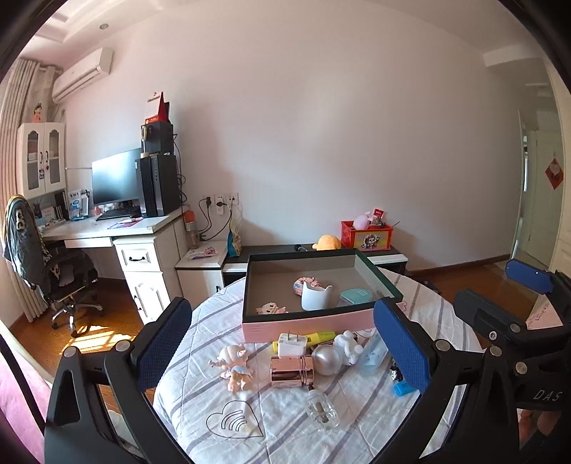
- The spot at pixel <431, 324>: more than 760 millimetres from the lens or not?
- No
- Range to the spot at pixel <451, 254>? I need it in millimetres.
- 1733 millimetres
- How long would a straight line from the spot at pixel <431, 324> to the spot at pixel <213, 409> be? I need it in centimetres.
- 39.1 centimetres
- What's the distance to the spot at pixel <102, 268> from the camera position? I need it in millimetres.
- 1654 millimetres
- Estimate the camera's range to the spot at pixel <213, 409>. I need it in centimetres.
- 20.4 centimetres
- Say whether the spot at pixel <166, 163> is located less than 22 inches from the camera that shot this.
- No
